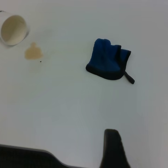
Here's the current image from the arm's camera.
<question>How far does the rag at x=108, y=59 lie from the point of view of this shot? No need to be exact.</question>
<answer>about 583 mm</answer>
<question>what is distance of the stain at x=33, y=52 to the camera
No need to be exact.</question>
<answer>about 614 mm</answer>
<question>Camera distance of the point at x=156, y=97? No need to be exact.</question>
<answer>about 541 mm</answer>
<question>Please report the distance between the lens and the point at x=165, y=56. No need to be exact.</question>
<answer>about 612 mm</answer>
